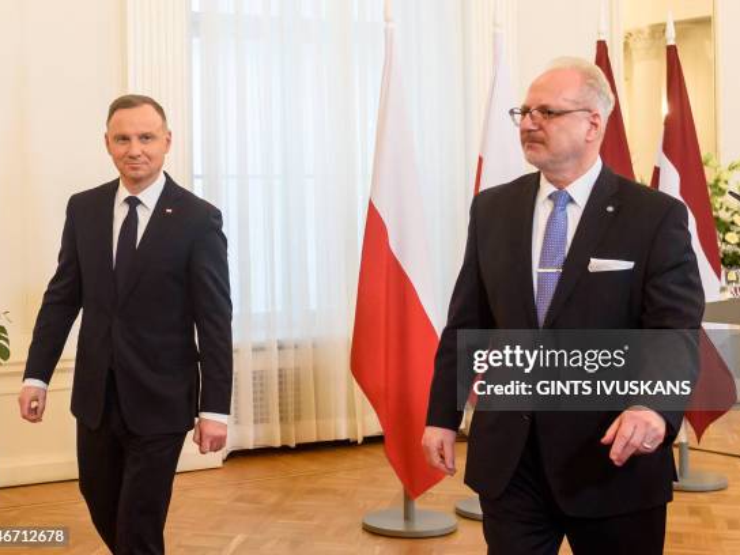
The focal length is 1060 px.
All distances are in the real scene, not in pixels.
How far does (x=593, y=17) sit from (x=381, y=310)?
12.1 feet

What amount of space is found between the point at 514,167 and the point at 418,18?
2.21 m

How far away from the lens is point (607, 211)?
2.47 meters

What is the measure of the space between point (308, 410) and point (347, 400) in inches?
11.3

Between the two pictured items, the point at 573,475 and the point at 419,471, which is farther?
the point at 419,471

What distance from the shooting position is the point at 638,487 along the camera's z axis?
2359 mm

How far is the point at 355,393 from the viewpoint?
696 centimetres

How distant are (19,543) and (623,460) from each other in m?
3.51

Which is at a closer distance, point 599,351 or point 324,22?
point 599,351

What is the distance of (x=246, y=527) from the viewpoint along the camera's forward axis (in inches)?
202

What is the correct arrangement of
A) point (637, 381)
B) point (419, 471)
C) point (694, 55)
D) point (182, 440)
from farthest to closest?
1. point (694, 55)
2. point (419, 471)
3. point (182, 440)
4. point (637, 381)

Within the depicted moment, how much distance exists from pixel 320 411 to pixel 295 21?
8.26 ft

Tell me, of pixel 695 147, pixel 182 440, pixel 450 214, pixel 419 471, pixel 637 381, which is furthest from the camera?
pixel 450 214

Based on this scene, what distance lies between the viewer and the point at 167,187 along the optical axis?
10.9ft

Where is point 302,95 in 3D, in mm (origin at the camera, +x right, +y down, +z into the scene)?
(-433, -1168, 6853)

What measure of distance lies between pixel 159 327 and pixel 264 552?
6.02ft

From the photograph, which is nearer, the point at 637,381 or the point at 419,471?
the point at 637,381

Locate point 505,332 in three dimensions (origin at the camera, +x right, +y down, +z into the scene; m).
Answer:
(0.32, 0.13, 2.51)

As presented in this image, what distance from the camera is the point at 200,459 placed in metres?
6.37

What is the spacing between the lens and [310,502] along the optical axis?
560cm

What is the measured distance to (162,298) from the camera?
3.20 m

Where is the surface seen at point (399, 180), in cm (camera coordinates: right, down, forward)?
(14, -46, 504)

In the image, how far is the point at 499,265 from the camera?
2.55m
